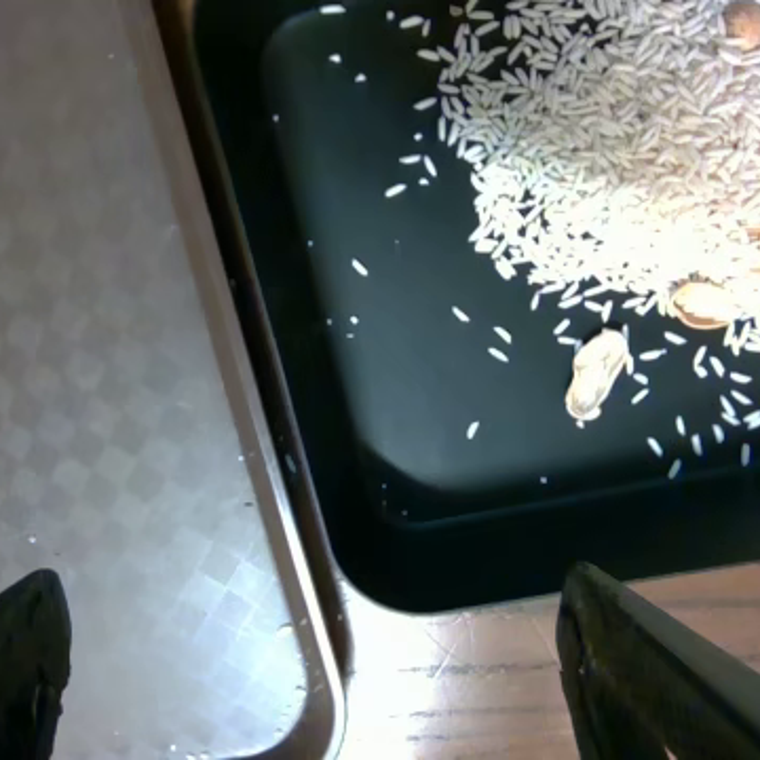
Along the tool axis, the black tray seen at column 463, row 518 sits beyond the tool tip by 0.11 m.
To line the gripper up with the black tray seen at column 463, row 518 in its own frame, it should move 0.05 m right and 0.06 m down.
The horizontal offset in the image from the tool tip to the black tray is 0.05 m right.
